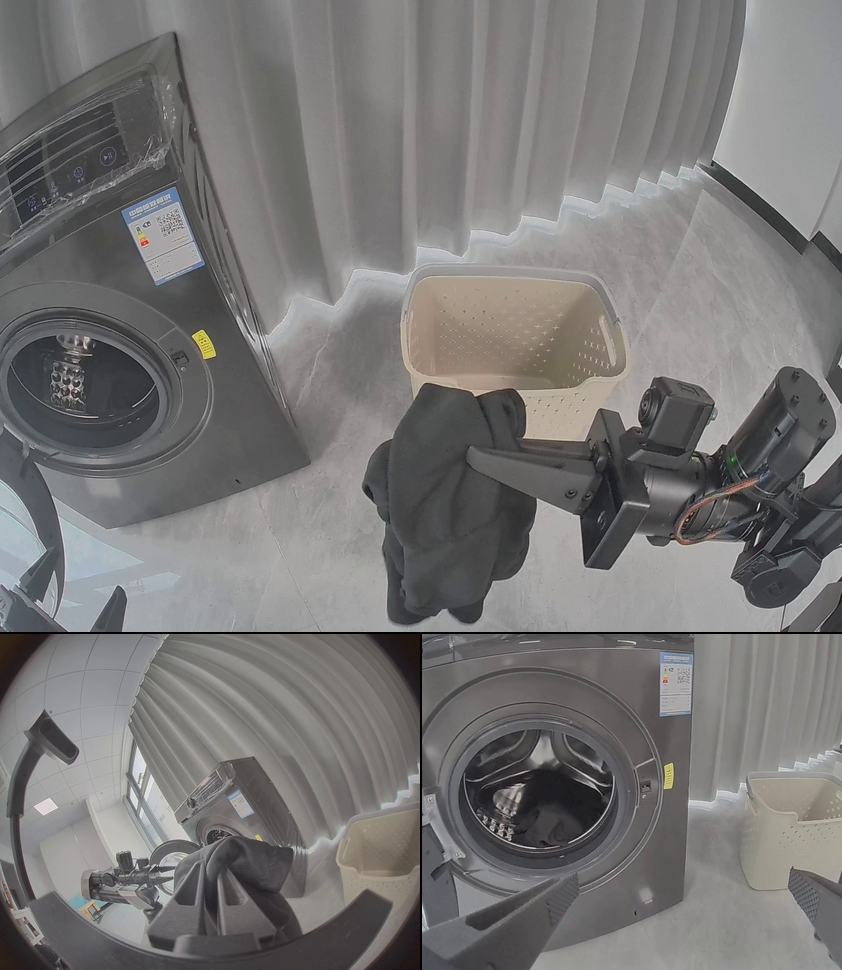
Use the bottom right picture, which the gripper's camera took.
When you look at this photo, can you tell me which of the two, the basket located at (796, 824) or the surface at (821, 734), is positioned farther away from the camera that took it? the surface at (821, 734)
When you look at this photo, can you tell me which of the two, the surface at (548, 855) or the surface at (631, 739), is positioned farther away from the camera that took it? the surface at (548, 855)
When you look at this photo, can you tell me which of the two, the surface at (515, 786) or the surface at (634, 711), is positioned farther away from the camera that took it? the surface at (515, 786)
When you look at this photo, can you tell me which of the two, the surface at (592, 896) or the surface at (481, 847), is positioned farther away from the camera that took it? the surface at (592, 896)
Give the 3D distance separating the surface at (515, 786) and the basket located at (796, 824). approximately 79.1 centimeters
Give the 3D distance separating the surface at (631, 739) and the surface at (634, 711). approximately 5.0 centimeters
